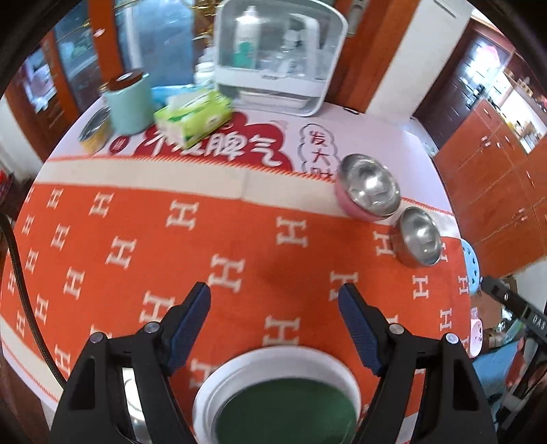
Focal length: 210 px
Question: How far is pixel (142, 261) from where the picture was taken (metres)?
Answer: Approximately 0.265 metres

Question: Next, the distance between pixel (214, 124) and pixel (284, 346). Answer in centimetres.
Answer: Approximately 40.2 centimetres

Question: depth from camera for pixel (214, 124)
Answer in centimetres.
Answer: Approximately 36.9 centimetres

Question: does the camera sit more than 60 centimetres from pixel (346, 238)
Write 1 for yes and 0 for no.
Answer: 0

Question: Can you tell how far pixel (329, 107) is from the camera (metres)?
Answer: Approximately 0.504 metres

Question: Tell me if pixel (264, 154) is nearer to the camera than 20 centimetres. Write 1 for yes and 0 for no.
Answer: 0

